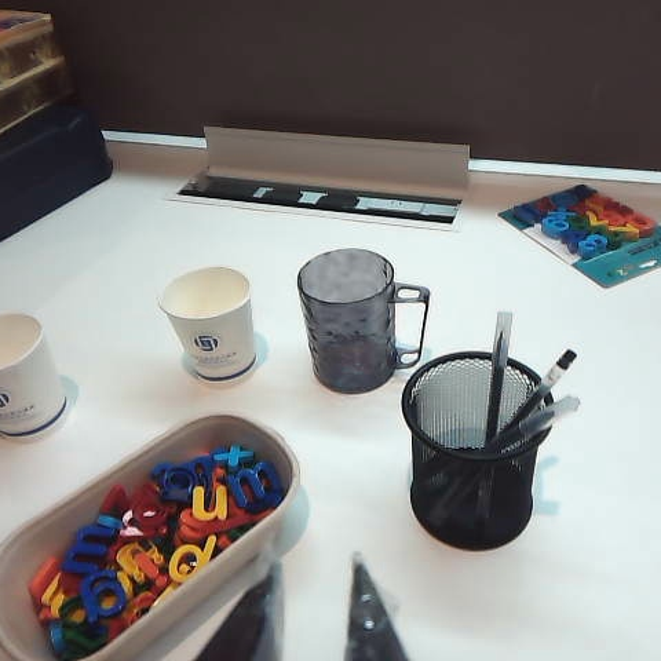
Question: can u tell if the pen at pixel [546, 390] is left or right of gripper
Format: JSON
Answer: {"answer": "right"}

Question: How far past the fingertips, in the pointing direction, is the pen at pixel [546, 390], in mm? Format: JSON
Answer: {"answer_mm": 238}

